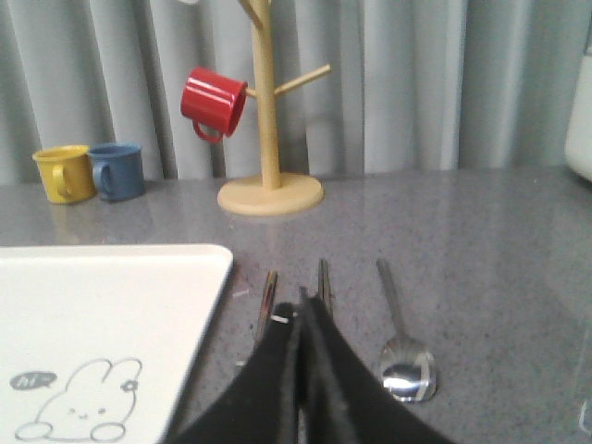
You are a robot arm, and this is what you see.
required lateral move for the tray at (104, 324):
left
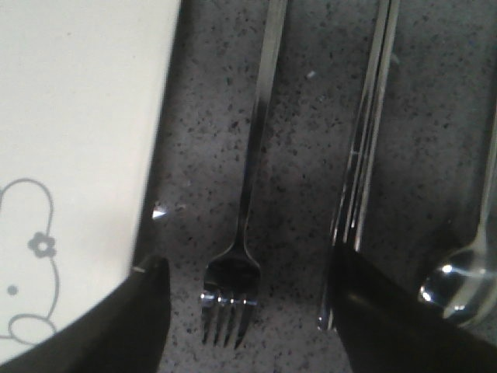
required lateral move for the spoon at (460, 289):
right
